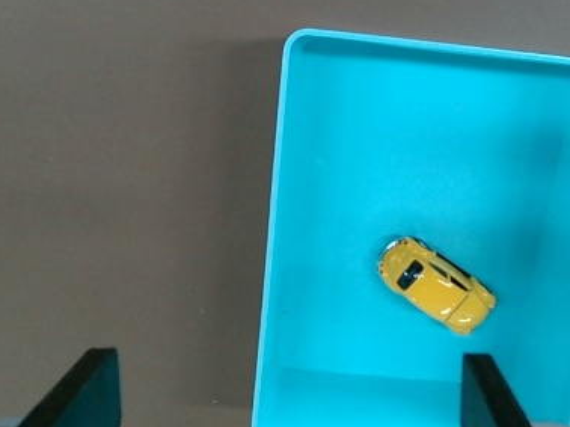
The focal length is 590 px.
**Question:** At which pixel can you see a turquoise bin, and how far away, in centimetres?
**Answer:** (451,135), 48 cm

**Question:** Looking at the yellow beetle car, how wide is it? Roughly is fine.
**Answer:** It's about 5 cm across.

